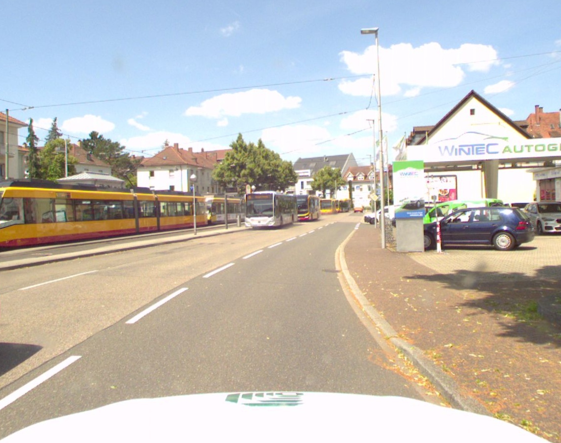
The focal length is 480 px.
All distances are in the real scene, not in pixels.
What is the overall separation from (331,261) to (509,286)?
6.38 m

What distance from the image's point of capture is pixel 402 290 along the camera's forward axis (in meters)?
9.08

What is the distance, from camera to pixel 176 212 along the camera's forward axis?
39.9m

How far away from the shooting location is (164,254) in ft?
57.4

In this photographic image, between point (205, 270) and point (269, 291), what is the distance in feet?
11.6

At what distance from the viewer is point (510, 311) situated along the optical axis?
686cm

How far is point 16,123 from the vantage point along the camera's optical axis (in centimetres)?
4387

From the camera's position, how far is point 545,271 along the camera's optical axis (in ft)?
35.6

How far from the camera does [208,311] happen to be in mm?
7521

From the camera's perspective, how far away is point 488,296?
318 inches

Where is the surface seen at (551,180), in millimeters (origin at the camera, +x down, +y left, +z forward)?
(-2856, -19232, 35229)

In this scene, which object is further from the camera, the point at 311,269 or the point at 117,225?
the point at 117,225

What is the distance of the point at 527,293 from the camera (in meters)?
8.19

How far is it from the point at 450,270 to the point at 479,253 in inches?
162

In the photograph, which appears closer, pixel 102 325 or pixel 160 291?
pixel 102 325

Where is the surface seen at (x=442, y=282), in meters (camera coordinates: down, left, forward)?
(1.20, -3.19, 9.75)

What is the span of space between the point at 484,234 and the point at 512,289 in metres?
7.88

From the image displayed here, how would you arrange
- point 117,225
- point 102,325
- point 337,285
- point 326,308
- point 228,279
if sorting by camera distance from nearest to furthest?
point 102,325 < point 326,308 < point 337,285 < point 228,279 < point 117,225

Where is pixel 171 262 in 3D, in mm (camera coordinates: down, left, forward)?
(1242, 3377, 14503)

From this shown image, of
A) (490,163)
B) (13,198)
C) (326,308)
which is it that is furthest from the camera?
(490,163)

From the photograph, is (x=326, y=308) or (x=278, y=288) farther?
(x=278, y=288)

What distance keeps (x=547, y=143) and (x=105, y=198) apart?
23886 millimetres

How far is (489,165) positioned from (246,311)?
22711mm
